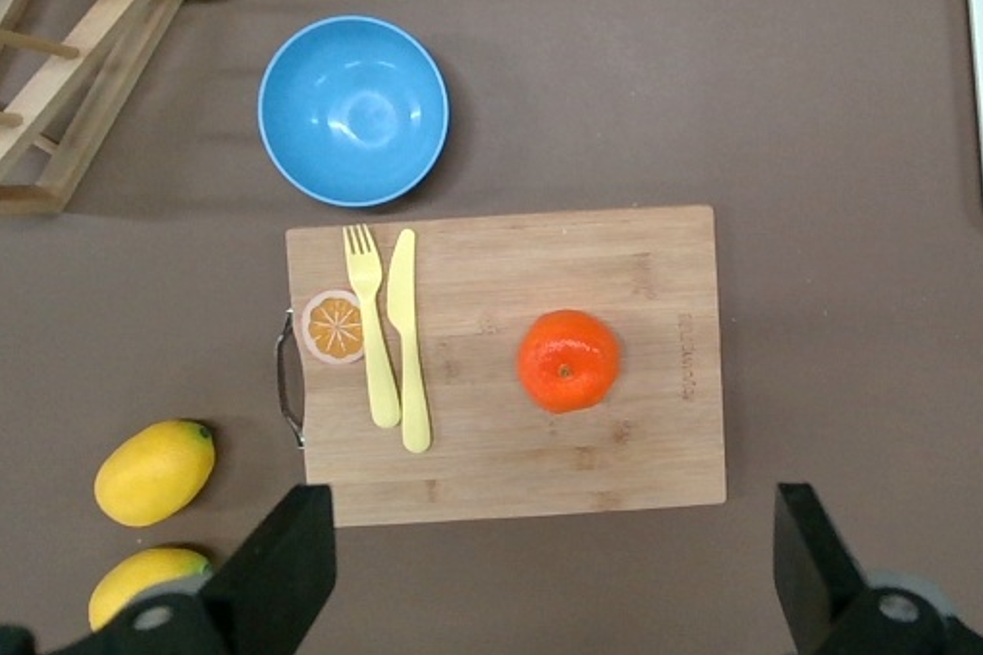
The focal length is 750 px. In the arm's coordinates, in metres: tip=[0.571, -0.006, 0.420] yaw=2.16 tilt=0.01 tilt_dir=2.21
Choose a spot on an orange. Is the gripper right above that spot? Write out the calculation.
Orange: at (569, 349)
Going straight down, the gripper lands at: (587, 252)
Gap right in the picture ≈ -0.013 m
Gap up in the picture ≈ -0.060 m
Picture right, in the arm's axes = (cos(yaw), sin(yaw)) = (cos(2.16), sin(2.16)) = (-0.556, 0.831)
Picture up, in the arm's axes = (-sin(yaw), cos(yaw)) = (-0.831, -0.556)
Move = gap right · picture right + gap up · picture up = -0.013 · (-0.556, 0.831) + (-0.060) · (-0.831, -0.556) = (0.057, 0.023) m
New position = tip + move = (0.571, -0.006) + (0.057, 0.023) = (0.628, 0.017) m
Distance to move = √(0.057² + 0.023²) = 0.061 m
Lined up (within 0.02 m)? 0.061 ≥ 0.02, so no
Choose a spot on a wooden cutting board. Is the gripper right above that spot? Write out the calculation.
Wooden cutting board: at (505, 459)
Going straight down, the gripper lands at: (587, 252)
Gap right in the picture ≈ -0.068 m
Gap up in the picture ≈ -0.161 m
Picture right, in the arm's axes = (cos(yaw), sin(yaw)) = (cos(2.16), sin(2.16)) = (-0.556, 0.831)
Picture up, in the arm's axes = (-sin(yaw), cos(yaw)) = (-0.831, -0.556)
Move = gap right · picture right + gap up · picture up = -0.068 · (-0.556, 0.831) + (-0.161) · (-0.831, -0.556) = (0.172, 0.033) m
New position = tip + move = (0.571, -0.006) + (0.172, 0.033) = (0.743, 0.027) m
Distance to move = √(0.172² + 0.033²) = 0.175 m
Lined up (within 0.02 m)? 0.175 ≥ 0.02, so no
